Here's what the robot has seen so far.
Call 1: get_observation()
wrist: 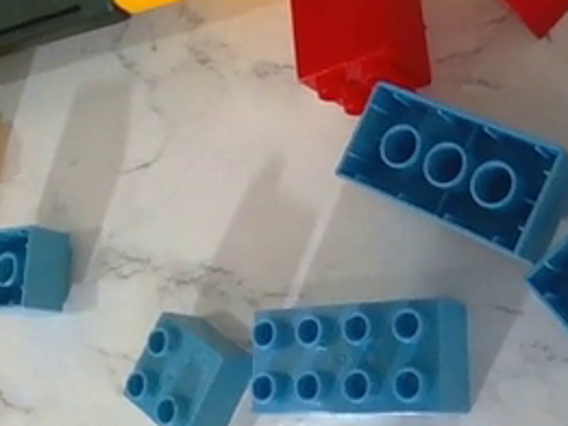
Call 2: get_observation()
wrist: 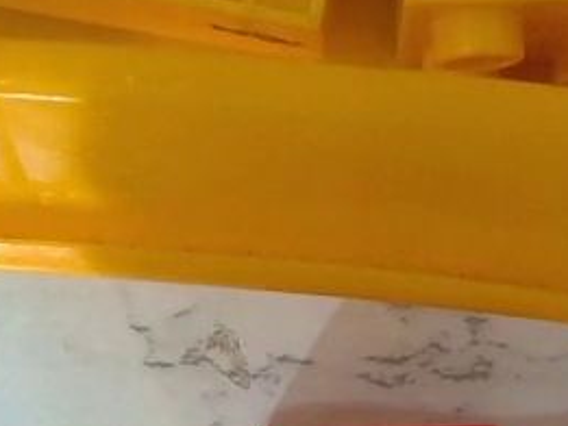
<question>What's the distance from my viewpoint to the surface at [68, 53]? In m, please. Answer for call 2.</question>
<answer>0.072</answer>
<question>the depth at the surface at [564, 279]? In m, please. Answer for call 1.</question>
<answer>0.216</answer>
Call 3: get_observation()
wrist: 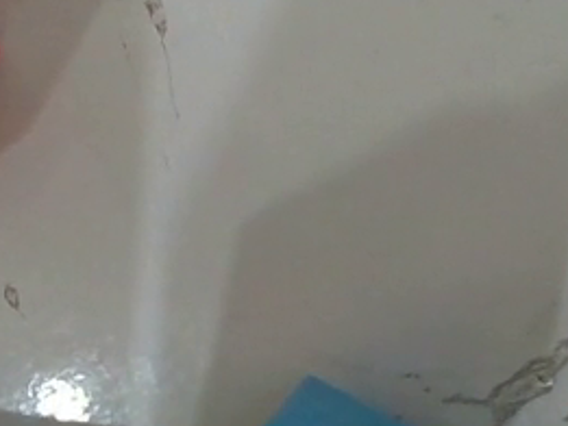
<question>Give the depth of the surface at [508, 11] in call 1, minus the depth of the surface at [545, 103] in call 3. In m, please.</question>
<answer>0.158</answer>
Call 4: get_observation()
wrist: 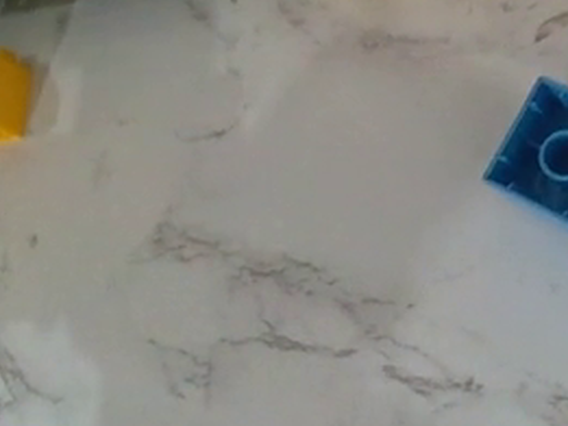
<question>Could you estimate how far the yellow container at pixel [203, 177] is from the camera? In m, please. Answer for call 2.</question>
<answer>0.074</answer>
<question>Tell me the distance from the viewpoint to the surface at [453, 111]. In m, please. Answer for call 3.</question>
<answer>0.106</answer>
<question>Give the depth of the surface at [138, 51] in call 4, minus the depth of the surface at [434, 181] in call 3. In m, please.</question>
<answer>0.213</answer>
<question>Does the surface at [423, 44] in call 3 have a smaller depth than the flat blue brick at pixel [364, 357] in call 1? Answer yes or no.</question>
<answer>Yes.</answer>
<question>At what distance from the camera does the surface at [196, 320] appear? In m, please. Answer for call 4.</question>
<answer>0.282</answer>
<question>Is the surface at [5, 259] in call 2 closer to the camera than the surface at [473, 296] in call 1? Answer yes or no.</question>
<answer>Yes.</answer>
